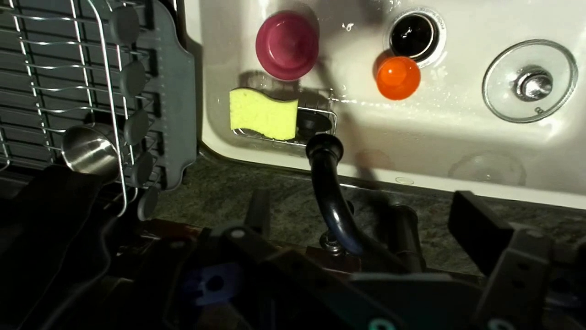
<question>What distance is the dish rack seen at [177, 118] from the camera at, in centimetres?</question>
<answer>The depth is 50.8 centimetres.</answer>
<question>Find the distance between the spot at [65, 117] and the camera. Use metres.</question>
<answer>I'd say 0.514 metres.</answer>
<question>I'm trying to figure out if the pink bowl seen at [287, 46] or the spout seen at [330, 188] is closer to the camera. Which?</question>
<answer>The spout, I think.</answer>
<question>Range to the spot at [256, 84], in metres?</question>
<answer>Roughly 0.695 metres from the viewpoint.</answer>
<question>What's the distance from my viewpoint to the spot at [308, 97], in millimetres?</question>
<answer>I'd estimate 706 millimetres.</answer>
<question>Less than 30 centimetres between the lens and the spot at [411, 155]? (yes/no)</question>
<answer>no</answer>
